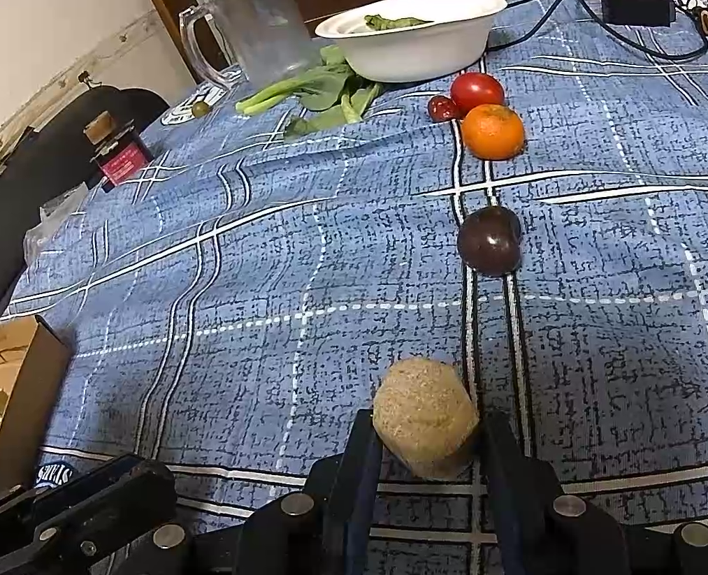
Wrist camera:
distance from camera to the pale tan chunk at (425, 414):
0.10 metres
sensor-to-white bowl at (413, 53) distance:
0.27 metres
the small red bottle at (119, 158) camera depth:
0.41 metres
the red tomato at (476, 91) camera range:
0.23 metres
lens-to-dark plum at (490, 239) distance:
0.15 metres
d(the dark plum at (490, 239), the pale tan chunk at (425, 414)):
0.08 metres
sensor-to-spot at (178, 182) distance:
0.36 metres
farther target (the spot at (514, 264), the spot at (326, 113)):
The spot at (326, 113)
